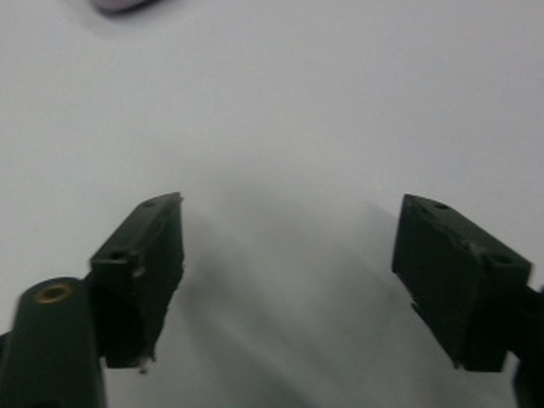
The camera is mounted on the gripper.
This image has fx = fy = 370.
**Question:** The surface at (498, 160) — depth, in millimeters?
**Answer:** 142 millimeters.

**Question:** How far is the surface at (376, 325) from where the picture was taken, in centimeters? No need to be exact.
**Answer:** 11 centimeters.

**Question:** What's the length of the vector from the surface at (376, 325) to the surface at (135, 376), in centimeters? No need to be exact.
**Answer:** 7 centimeters.

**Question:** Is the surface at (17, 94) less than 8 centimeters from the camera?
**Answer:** No.

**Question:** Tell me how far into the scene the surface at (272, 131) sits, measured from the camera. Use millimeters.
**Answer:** 144 millimeters.

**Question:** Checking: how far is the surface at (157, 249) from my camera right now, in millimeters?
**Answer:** 73 millimeters.

